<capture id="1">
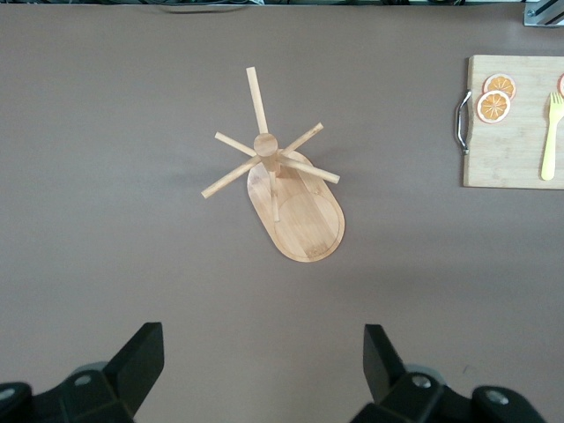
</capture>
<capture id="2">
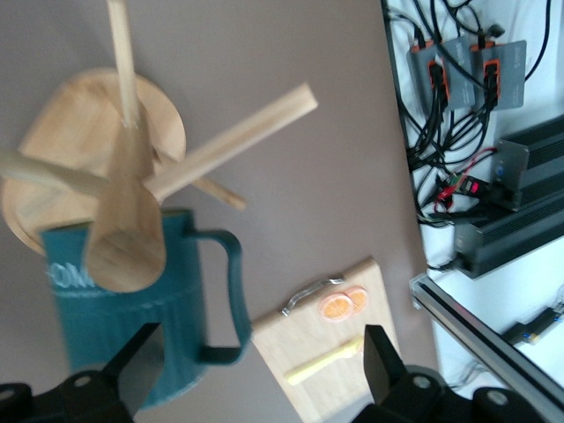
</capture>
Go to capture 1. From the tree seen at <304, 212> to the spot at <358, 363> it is 12.2 inches.
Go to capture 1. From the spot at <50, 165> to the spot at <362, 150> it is 22.9 inches.
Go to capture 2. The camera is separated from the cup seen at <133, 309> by 6.5 inches.
